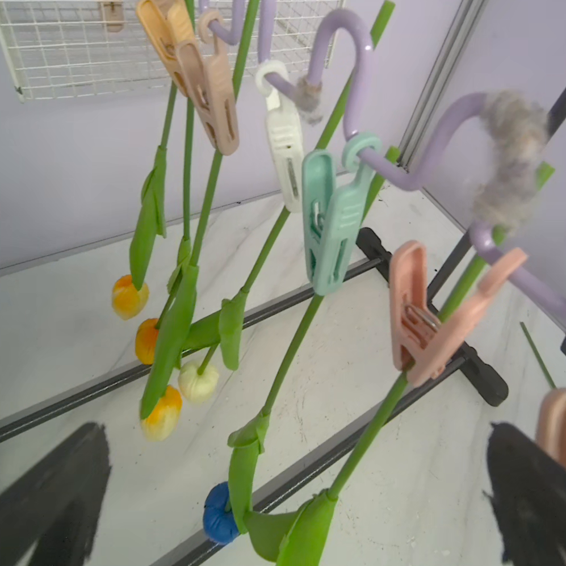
Q: in the gripper's own frame, how should the end effector translate to align with the white clip at (281,123) in cm? A rough figure will do. Format: JSON Positive means right and up.
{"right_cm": -1, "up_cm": 5}

would 6 cm of forward travel leave the gripper short of the white clip at (281,123)
Format: JSON
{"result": true}

